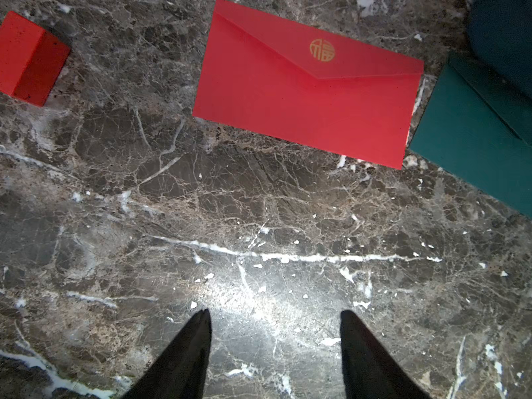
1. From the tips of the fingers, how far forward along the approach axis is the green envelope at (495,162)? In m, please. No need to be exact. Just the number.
0.17
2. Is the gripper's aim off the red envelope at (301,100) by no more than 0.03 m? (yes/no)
no
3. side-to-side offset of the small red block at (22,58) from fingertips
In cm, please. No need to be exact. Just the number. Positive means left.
20
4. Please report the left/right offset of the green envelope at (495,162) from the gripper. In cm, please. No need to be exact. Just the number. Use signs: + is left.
-25
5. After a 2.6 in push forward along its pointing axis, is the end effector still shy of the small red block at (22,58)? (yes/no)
yes
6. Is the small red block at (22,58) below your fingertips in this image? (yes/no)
no
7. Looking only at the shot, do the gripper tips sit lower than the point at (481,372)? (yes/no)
no
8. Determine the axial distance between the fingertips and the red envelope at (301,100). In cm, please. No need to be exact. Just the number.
18
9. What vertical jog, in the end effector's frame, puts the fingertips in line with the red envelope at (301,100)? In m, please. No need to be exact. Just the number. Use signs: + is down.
-0.06
